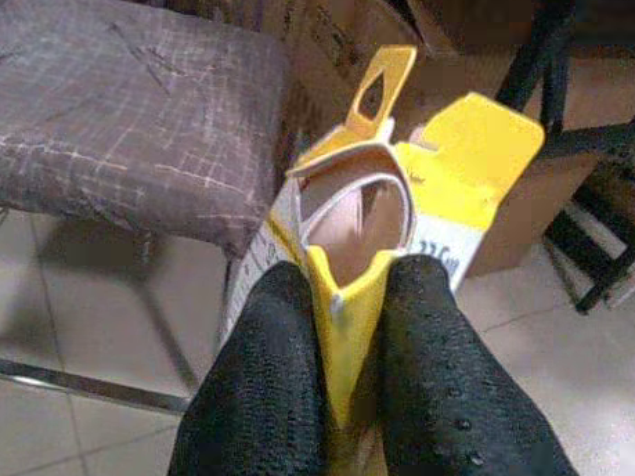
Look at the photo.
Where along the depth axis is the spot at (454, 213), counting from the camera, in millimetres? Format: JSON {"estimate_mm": 125}
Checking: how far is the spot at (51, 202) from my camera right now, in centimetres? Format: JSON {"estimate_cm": 54.0}
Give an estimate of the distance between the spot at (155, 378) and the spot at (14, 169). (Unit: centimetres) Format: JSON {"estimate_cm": 44.2}
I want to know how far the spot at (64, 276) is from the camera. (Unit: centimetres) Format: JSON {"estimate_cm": 94.4}
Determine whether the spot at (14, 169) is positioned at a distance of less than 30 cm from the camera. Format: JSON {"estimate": false}
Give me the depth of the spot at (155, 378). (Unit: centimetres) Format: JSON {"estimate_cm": 86.2}
